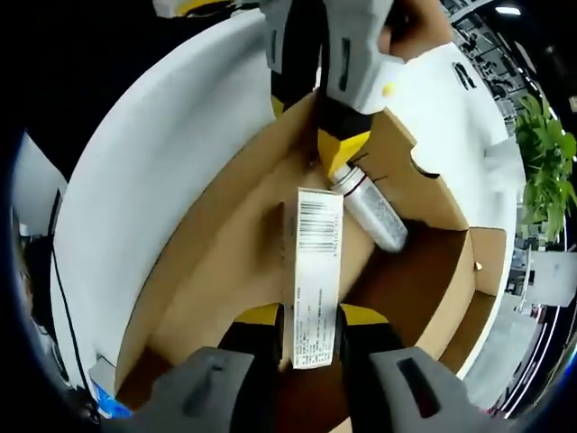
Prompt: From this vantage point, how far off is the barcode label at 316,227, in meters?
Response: around 0.105 meters

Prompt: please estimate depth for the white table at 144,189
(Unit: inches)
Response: around 5.2 inches

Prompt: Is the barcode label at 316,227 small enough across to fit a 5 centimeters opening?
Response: yes

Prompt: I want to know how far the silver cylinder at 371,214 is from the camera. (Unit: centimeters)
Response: around 15.9 centimeters

